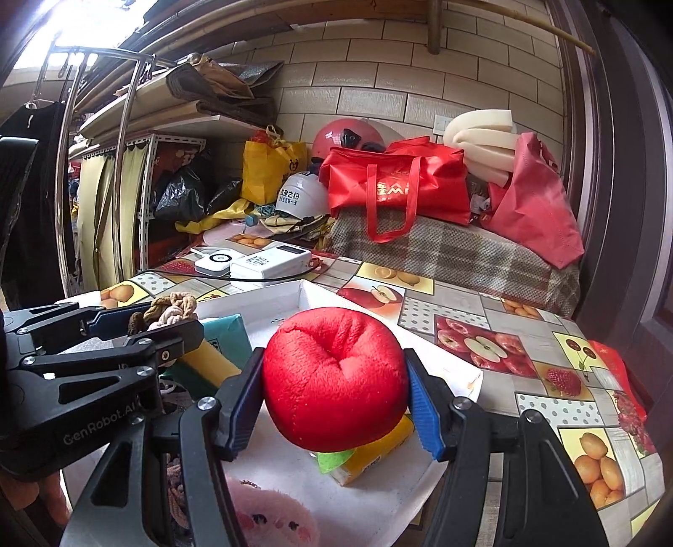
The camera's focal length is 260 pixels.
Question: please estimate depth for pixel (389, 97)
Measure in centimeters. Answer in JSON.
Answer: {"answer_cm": 79.0}

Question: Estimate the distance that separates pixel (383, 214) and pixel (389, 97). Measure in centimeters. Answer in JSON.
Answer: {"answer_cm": 57.8}

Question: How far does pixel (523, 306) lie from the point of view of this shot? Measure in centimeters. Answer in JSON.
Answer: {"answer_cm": 44.7}

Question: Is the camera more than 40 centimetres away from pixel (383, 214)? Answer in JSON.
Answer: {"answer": true}

